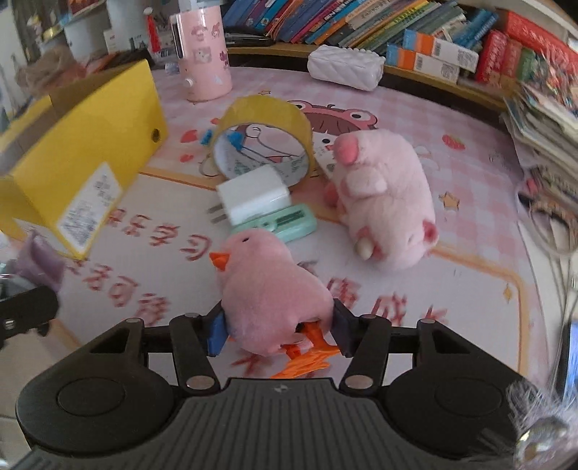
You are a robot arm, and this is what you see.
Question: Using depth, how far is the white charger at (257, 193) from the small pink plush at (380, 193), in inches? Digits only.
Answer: 3.7

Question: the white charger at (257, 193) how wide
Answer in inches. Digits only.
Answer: 2.0

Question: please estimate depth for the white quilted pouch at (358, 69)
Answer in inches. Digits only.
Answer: 14.1

